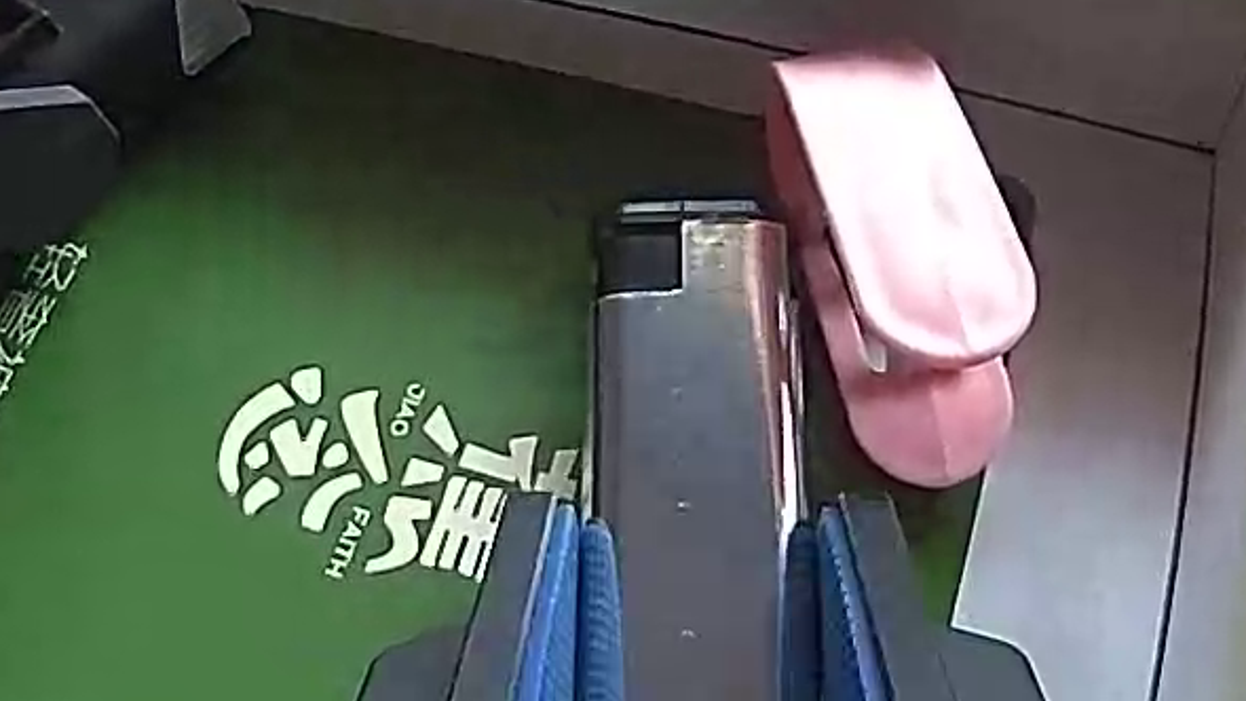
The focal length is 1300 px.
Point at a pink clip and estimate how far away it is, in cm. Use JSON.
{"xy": [907, 245], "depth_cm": 12.4}
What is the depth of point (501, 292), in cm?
15.1
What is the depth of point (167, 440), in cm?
13.9
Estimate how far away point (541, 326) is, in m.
0.148
